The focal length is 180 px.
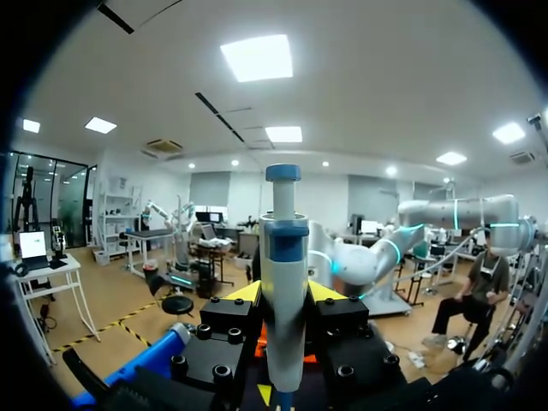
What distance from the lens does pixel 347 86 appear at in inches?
61.48

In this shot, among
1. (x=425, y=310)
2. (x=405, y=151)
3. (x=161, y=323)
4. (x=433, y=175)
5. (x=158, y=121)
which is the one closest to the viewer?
(x=161, y=323)

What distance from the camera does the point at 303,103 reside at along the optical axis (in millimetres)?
2025

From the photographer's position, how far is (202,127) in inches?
102.61

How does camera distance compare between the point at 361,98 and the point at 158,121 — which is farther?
the point at 158,121

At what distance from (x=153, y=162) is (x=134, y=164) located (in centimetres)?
72.1

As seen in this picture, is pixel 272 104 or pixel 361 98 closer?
pixel 361 98

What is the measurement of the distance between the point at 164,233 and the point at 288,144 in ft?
9.90

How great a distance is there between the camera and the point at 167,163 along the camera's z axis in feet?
14.19

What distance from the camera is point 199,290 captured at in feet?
7.43

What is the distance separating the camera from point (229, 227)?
5.42 meters

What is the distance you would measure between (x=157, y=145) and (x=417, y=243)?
4415mm

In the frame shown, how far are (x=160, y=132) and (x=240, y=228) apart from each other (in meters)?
3.02

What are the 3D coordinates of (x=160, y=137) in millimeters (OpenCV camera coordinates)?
(-2396, -1510, 2737)

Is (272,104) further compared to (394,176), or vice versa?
(394,176)

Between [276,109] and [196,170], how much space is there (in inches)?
167.08

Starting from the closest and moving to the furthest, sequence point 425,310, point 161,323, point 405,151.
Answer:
point 161,323
point 425,310
point 405,151

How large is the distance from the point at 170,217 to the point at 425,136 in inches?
171.36

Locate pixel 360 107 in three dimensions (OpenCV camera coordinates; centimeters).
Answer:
(102.0, -140.1, 192.3)

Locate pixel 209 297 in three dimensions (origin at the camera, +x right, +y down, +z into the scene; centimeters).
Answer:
(-100.9, 114.2, 216.9)

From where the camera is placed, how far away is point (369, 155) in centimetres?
354.2

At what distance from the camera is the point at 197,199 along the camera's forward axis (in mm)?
5745

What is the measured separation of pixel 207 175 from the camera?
18.787 ft
